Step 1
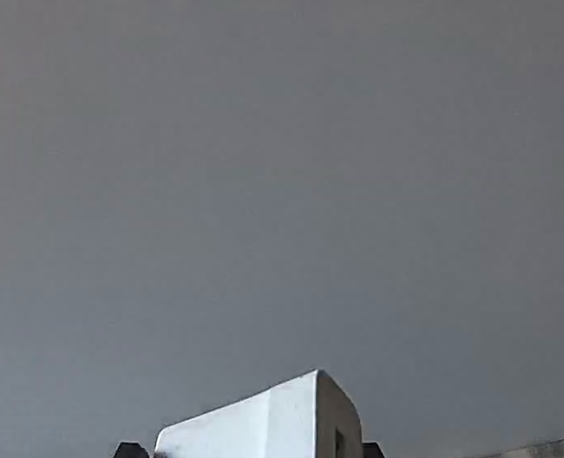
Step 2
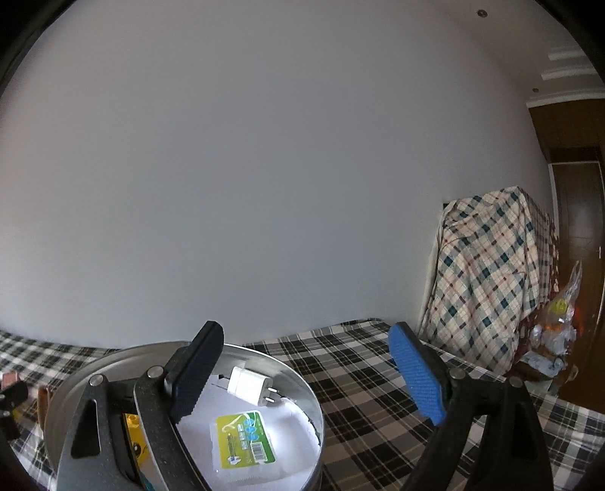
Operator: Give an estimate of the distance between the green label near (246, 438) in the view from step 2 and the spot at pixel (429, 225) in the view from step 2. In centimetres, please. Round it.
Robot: 61 cm
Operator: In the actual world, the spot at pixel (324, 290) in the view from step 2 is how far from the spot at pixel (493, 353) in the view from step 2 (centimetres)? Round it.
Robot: 49 cm
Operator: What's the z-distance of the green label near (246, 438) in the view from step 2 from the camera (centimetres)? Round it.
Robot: 15 cm
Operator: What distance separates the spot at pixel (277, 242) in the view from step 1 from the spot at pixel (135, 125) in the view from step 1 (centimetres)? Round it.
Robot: 15 cm
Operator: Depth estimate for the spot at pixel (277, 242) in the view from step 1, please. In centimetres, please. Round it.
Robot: 40 cm
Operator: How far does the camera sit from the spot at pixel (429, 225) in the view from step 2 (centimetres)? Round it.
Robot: 56 cm
